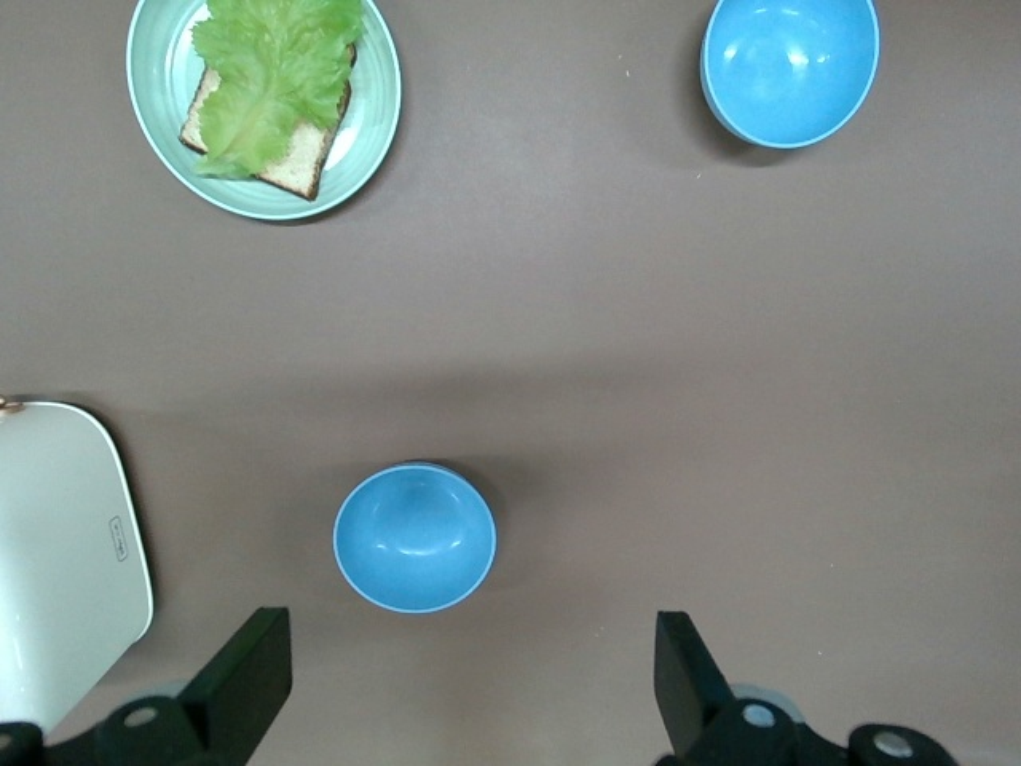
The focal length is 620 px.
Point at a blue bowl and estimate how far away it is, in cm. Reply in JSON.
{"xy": [412, 530], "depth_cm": 56.1}
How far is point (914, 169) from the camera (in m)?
0.524
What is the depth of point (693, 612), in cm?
60.6
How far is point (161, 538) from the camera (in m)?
0.557
